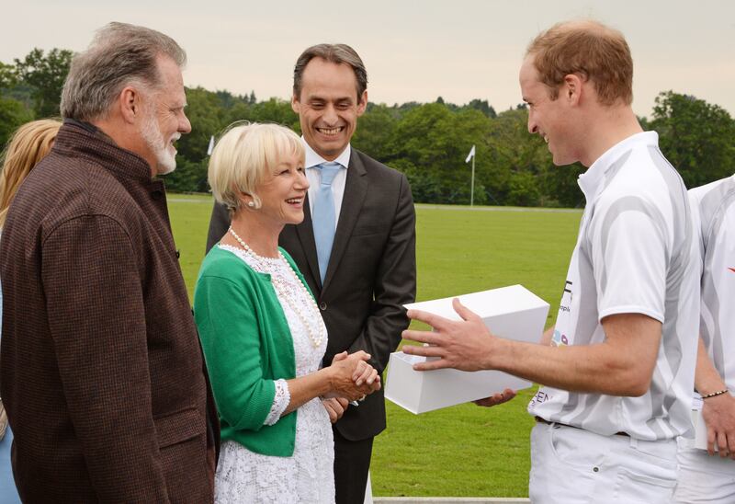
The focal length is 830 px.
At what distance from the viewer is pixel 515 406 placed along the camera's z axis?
387 inches

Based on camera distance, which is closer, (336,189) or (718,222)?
(718,222)

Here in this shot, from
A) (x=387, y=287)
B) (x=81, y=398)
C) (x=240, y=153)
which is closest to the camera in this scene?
(x=81, y=398)

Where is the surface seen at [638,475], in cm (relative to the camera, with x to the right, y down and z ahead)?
(92, 76, 281)

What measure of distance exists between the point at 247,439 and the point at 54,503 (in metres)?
0.95

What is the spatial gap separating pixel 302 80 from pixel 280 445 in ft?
7.00

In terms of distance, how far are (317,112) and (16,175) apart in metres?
1.58

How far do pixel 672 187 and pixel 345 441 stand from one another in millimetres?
2334

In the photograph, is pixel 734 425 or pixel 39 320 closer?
pixel 39 320

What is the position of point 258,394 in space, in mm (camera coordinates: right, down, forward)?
(-431, 562, 3270)

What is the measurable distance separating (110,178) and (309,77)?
7.33 ft

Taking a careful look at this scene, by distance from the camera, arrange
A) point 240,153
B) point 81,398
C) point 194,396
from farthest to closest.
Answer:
point 240,153
point 194,396
point 81,398

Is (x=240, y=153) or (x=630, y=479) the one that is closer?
(x=630, y=479)

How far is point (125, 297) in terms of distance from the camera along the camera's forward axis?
93.9 inches

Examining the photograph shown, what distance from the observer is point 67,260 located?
2.33 meters

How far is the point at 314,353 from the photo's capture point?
3572mm

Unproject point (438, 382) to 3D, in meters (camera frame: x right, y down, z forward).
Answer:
(0.27, 0.50, 3.16)

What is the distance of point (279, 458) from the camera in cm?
343

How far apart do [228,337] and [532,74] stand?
5.03ft

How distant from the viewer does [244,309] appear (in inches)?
129

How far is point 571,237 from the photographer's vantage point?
3831 cm

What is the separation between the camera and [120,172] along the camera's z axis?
8.65 feet

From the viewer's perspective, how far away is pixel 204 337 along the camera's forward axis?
328cm
